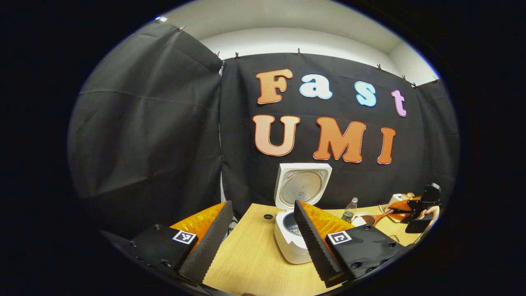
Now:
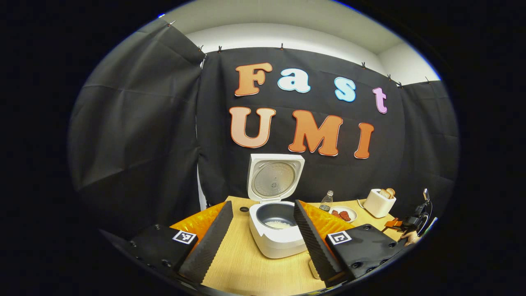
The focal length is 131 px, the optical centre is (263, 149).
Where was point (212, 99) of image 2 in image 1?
[235, 107]
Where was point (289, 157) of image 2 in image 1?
[317, 166]
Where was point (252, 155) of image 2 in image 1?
[281, 165]
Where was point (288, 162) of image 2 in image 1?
[316, 171]
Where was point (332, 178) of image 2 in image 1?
[356, 185]
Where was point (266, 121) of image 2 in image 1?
[291, 129]
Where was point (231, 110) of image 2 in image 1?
[255, 118]
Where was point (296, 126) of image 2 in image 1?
[320, 134]
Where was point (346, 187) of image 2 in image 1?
[370, 193]
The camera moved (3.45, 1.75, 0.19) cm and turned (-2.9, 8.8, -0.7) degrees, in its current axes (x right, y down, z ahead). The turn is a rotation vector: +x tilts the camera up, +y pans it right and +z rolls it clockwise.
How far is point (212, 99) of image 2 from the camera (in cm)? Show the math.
Match in image 1: (235, 107)
Lens distortion: too large to triangulate
Depth by eye ≈ 93.3 cm
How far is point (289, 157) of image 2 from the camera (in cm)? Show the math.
Match in image 1: (317, 166)
Lens distortion: small
Without the rotation = (317, 166) rotated by (2.9, -8.8, 0.7) degrees = (294, 159)
Shift in x = 294 - 289 = 5 px, too small to triangulate
Depth by eye ≈ 52.1 cm
